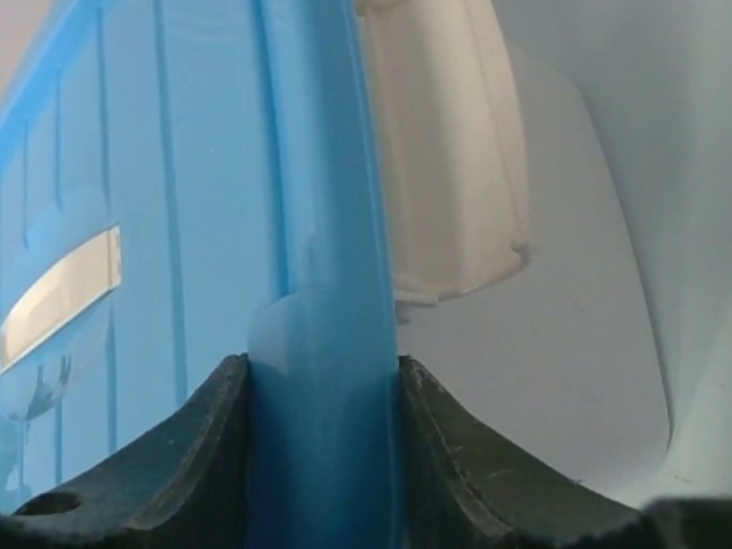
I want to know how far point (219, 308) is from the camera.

It's roughly 6.2 in from the lens.

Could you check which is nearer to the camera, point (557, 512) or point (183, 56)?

The closer one is point (557, 512).

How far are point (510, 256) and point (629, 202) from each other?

Looks like 5.9 in.

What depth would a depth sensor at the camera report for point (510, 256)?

Depth: 6.2 in.

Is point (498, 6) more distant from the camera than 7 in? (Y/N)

Y

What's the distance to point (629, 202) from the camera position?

11.2 in or so.

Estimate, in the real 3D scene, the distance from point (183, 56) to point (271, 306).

approx 3.3 in

